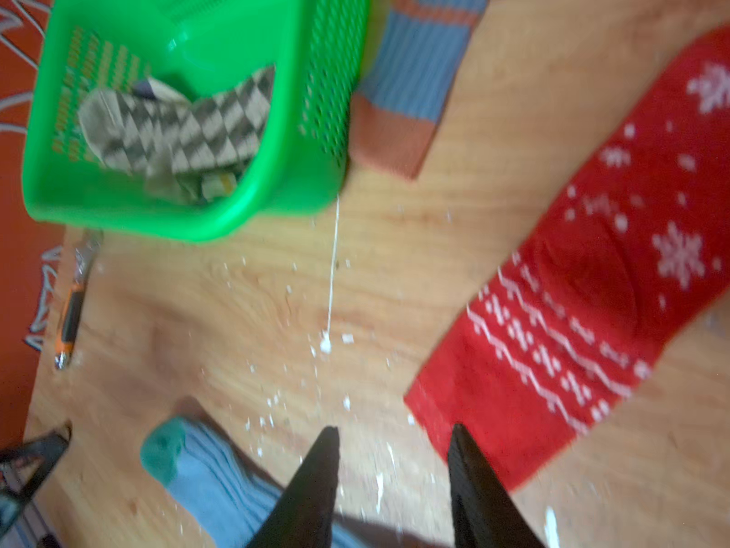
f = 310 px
(1) how much the gripper must go left-right, up-down and front-back for touching the red snowflake sock? Use cm. A rough figure will do. Spell it out.
Solution: eleven centimetres to the right, two centimetres up, seven centimetres forward
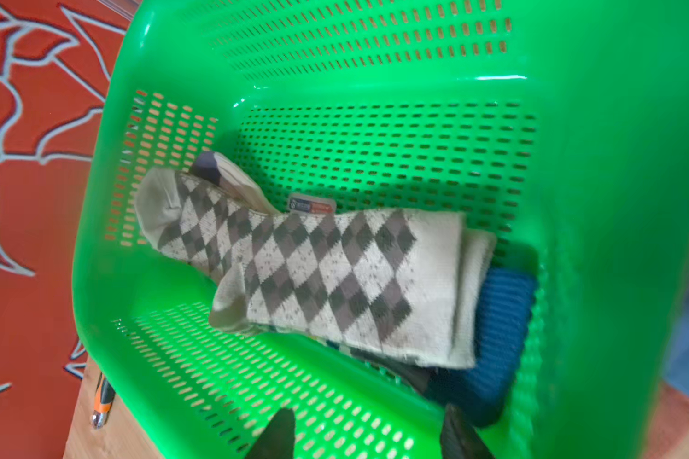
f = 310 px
(2) how much the gripper must go left-right, up-down and front-back for touching the green basket at [367, 37]? Use cm. A rough figure will do. Spell it out.
Solution: zero centimetres to the left, eleven centimetres up, seventeen centimetres forward
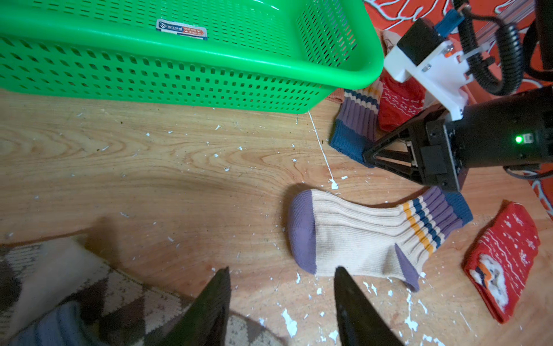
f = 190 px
(3) how much the gripper must go left-right, up-down and front-back for touching the argyle sock at [119, 288]? Use cm. A rough figure will do. Spell it out.
Solution: eleven centimetres to the left, four centimetres down, two centimetres forward
